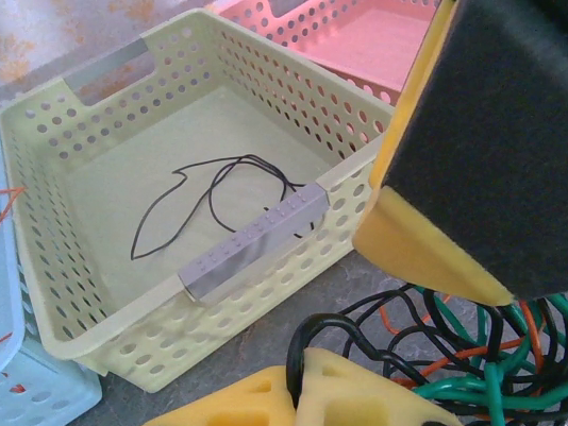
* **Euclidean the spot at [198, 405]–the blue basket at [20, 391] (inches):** 7.1
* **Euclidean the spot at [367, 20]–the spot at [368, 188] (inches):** 12.5
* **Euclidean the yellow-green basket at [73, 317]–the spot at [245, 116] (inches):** 9.8
